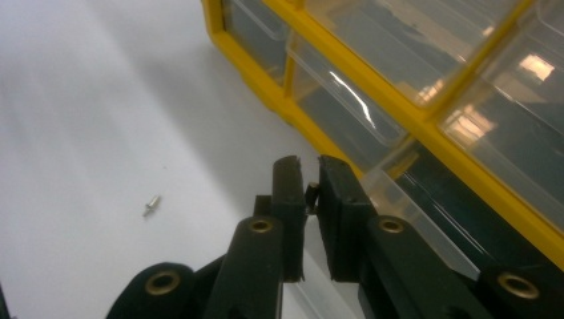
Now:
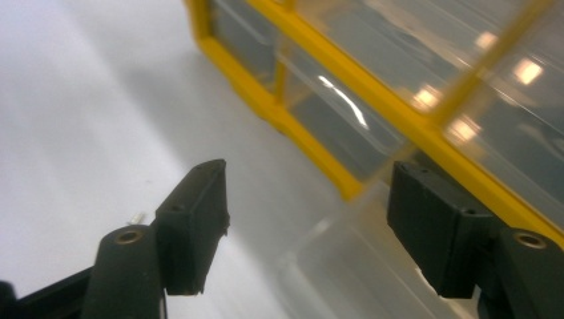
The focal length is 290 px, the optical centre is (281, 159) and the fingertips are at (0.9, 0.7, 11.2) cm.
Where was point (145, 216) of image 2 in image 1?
[161, 198]
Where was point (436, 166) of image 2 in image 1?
[433, 158]
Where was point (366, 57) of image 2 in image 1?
[370, 54]
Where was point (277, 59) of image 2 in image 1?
[287, 53]
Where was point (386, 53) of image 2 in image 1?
[388, 50]
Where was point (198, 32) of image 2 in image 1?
[212, 27]
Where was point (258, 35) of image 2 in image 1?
[269, 30]
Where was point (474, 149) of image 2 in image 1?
[468, 142]
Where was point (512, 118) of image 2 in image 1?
[509, 114]
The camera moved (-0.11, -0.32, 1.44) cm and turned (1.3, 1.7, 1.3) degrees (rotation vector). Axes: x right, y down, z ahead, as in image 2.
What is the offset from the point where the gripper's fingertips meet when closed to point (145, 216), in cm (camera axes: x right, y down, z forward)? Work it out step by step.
In image 1: (161, 198)
Lens distortion: small
Corrected for the turn = (161, 198) rotated by (-1.3, -1.7, -1.3) degrees = (151, 208)
Parallax in y = 208 - 216 = -8 px, too small to triangulate
Estimated depth ≈ 23.7 cm
Right of the camera = (x - centre x) · depth / focal length = (145 - 281) · 23.7 / 290 = -11.1 cm
Down from the camera = (y - centre y) · depth / focal length = (216 - 159) · 23.7 / 290 = 4.7 cm
From the fingertips = (right, down, depth) - fingertips = (-11.1, 4.7, 23.7) - (0.9, 0.7, 11.2) = (-12.0, 4.0, 12.5) cm
Between the fingers? no
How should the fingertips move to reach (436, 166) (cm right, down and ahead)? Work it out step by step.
In image 1: (433, 158)
Lens distortion: small
Corrected for the turn = (433, 158) rotated by (-1.3, -1.7, -1.3) degrees = (422, 161)
Parallax in x = 422 - 436 = -14 px
Pixels from centre = 422 - 281 = 141 px
Depth = (focal length · move right - pixels from centre · move ahead) / parallax = (290 · (-0.11) - 141 · 1.44) / (-14) = (-31.9 - 203.04) / (-14) = -234.94 / (-14) = 16.8 cm
Right of the camera = (x - centre x) · depth / focal length = (436 - 281) · 16.8 / 290 = 9.0 cm
Down from the camera = (y - centre y) · depth / focal length = (166 - 159) · 16.8 / 290 = 0.4 cm
From the fingertips = (right, down, depth) - fingertips = (9.0, 0.4, 16.8) - (0.9, 0.7, 11.2) = (8.1, -0.3, 5.6) cm
Between the fingers? no
